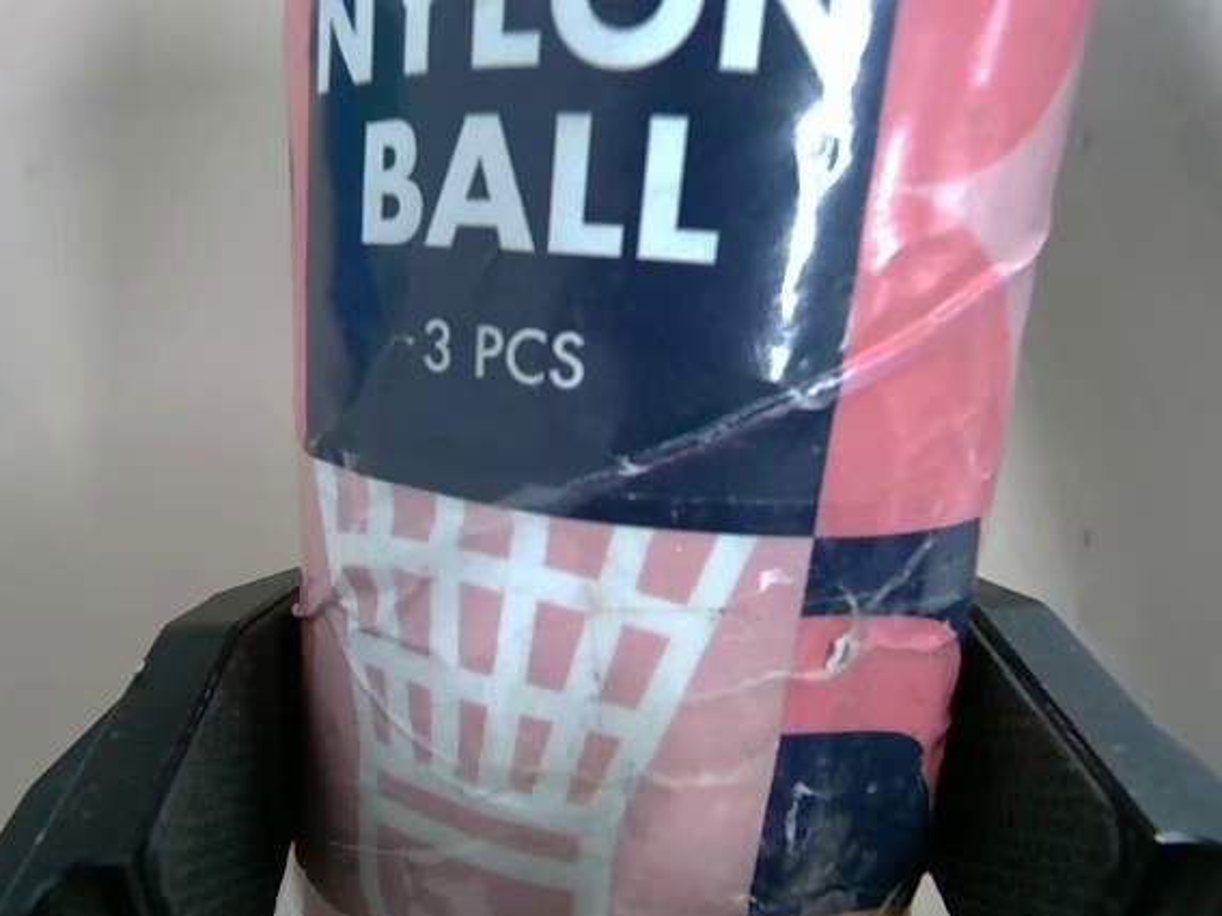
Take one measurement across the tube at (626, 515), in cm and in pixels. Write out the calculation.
Real size ~ 5.3 cm
Endpoints: (306, 513), (979, 519)
Size in pixels = sqrt((979 - 306)**2 + (519 - 513)**2) = 673 px
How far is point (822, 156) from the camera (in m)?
0.056
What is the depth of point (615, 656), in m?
0.061
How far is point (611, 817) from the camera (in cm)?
6.2
